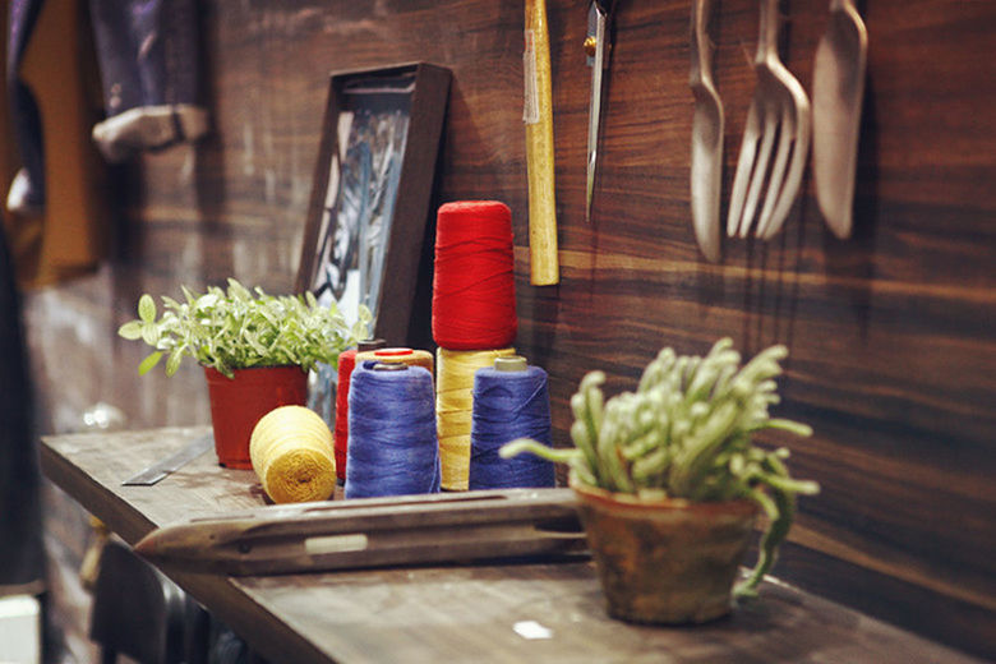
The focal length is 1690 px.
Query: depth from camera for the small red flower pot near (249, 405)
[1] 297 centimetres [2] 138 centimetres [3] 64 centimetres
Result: [2] 138 centimetres
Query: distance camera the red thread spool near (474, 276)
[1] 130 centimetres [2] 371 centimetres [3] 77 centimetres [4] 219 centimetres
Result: [1] 130 centimetres
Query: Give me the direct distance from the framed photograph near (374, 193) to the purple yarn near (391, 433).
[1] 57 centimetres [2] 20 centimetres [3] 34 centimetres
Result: [3] 34 centimetres
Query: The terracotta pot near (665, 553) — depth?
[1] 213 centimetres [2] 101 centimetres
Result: [2] 101 centimetres
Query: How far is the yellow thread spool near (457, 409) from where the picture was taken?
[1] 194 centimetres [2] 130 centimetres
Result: [2] 130 centimetres
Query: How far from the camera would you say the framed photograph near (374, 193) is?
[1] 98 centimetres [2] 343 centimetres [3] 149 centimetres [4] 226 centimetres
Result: [3] 149 centimetres
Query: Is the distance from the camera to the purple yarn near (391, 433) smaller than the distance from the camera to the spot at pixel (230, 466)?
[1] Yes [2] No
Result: [1] Yes
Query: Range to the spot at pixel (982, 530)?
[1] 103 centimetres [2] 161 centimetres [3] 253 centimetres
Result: [1] 103 centimetres
